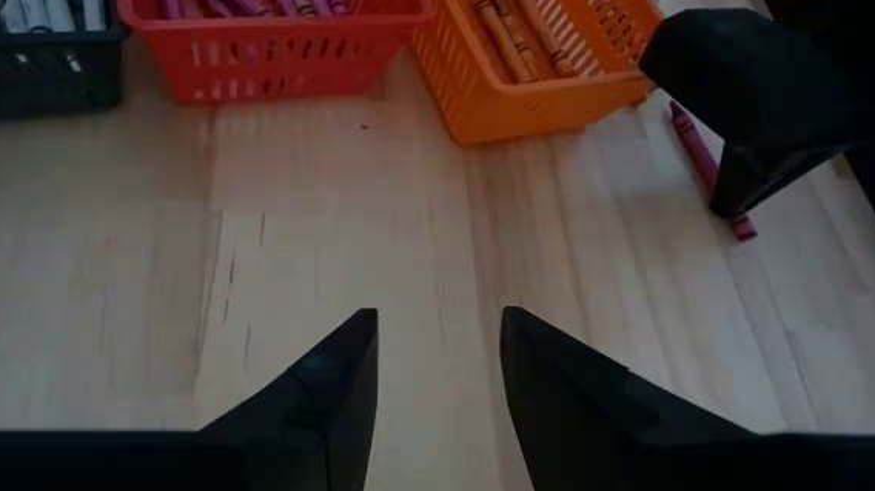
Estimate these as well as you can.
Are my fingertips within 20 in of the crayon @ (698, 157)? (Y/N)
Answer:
Y
